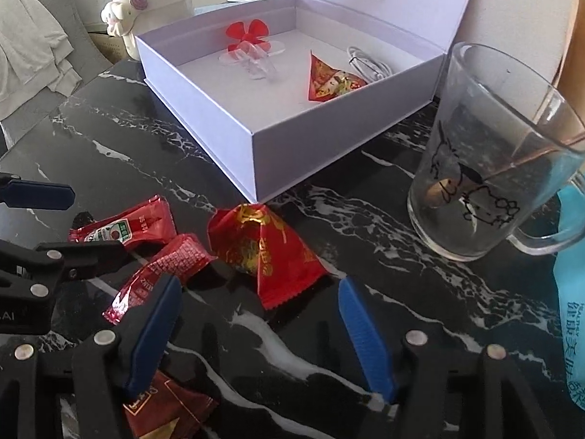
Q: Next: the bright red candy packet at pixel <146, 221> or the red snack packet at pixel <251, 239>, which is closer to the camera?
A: the red snack packet
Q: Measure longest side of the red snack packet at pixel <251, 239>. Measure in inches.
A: roughly 2.1 in
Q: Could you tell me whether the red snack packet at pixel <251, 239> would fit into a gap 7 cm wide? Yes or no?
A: yes
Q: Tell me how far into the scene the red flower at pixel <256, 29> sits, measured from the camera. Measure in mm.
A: roughly 295 mm
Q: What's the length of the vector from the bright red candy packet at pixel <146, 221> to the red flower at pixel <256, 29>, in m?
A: roughly 0.246 m
